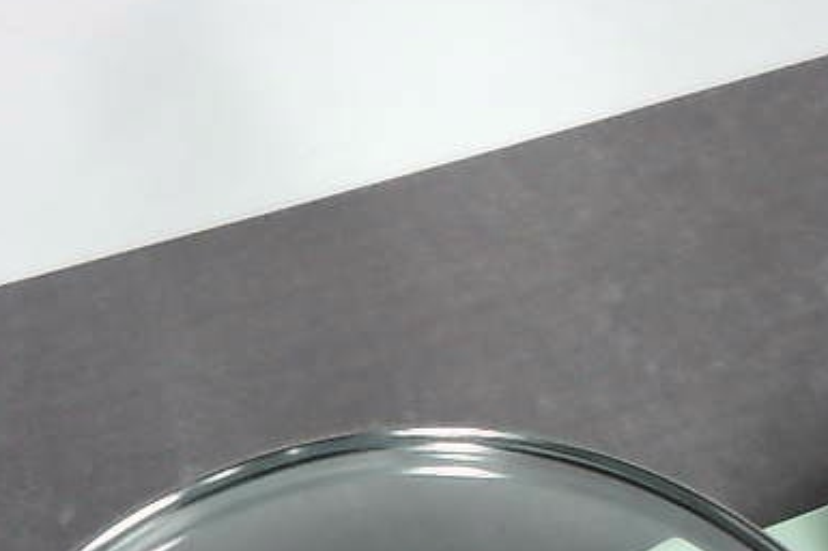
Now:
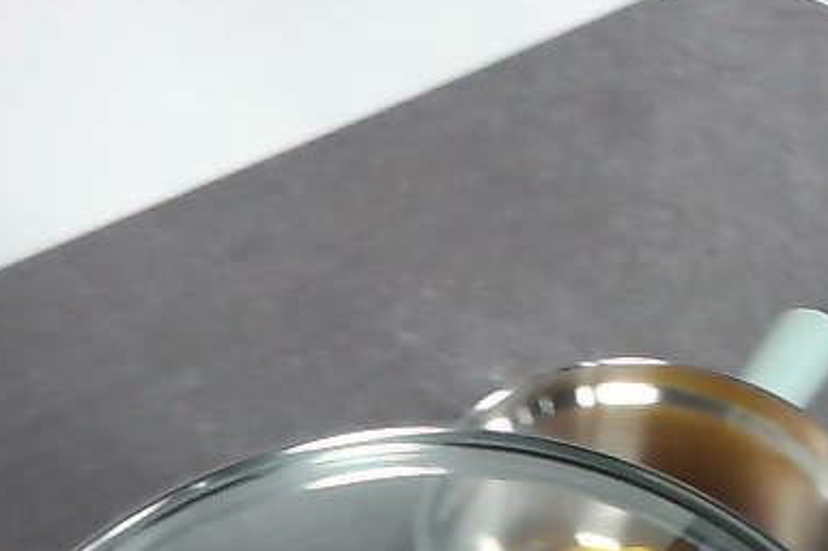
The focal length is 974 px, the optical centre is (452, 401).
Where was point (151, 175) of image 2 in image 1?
[595, 93]
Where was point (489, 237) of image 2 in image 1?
out of view
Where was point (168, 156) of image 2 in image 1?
[615, 76]
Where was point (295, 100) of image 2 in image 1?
[746, 35]
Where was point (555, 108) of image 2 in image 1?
out of view
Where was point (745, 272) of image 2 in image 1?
out of view
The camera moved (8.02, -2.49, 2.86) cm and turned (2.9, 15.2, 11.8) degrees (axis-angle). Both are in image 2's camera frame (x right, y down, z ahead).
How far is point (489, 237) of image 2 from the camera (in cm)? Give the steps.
Same point in image 1: out of view, so can't triangulate
Depth ~ 66.8 cm
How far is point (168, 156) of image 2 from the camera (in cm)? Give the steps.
Same point in image 1: (615, 76)
Lens distortion: small
With the camera's turn undone = (615, 76) rotated by (-2.9, -15.2, -11.8) degrees = (292, 130)
Shift in x = 292 - 168 = 124 px
Pixels from centre = 292 - 452 = -160 px
Depth = (focal length * move right - pixels from centre * move ahead) / shift = (974 * 8.02 - (-160) * 2.86) / 124 = (7811.48 - (-457.6)) / 124 = 8269.08 / 124 = 66.7 cm
